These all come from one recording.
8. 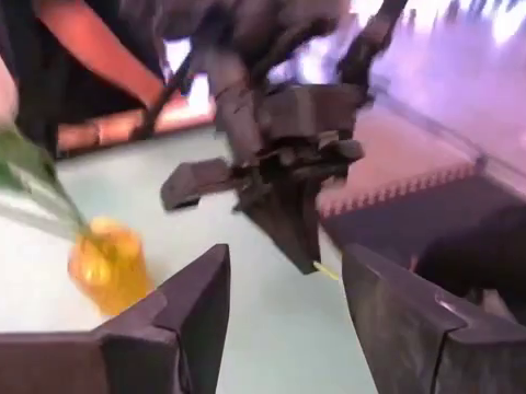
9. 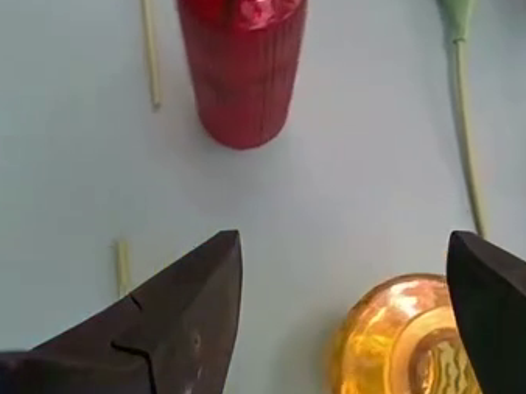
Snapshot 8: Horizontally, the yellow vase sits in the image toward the left.
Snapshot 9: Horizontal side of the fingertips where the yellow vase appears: right
